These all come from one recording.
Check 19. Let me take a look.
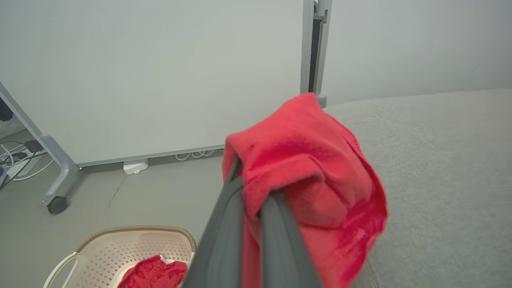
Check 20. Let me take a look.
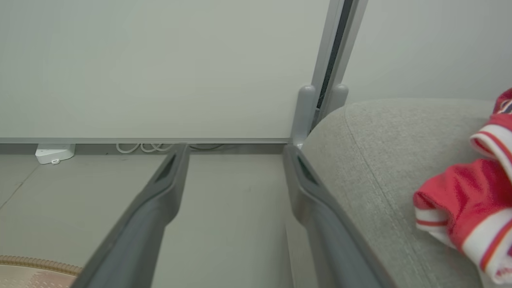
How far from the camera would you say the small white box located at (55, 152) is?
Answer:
around 0.626 meters
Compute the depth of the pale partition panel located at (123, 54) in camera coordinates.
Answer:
around 0.481 meters
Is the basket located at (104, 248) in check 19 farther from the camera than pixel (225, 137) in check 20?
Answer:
nope
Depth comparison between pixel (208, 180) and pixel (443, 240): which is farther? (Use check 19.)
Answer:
pixel (208, 180)
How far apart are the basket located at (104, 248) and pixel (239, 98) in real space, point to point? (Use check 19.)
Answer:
around 0.557 meters
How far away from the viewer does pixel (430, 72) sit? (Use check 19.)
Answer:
around 0.651 meters
